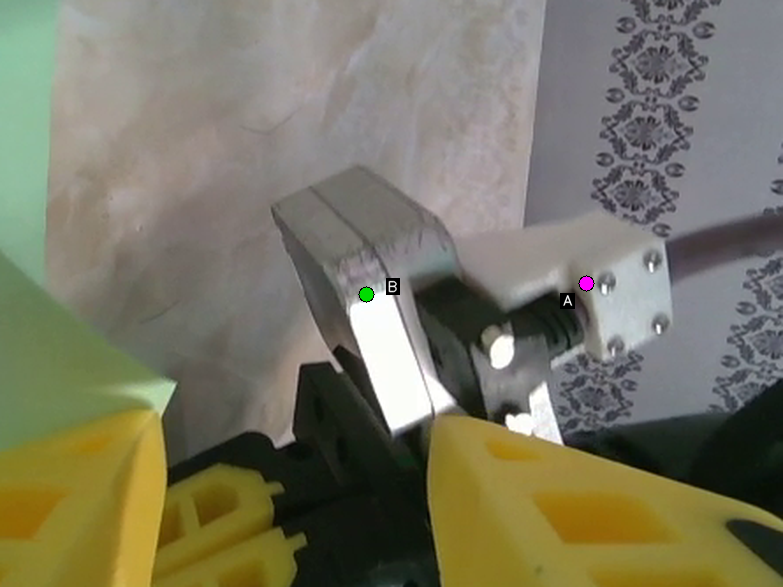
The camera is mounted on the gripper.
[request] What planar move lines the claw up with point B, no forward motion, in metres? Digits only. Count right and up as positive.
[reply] (0.011, 0.009)
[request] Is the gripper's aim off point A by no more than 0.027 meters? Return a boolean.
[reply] false
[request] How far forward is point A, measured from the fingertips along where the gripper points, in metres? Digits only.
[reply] 0.024
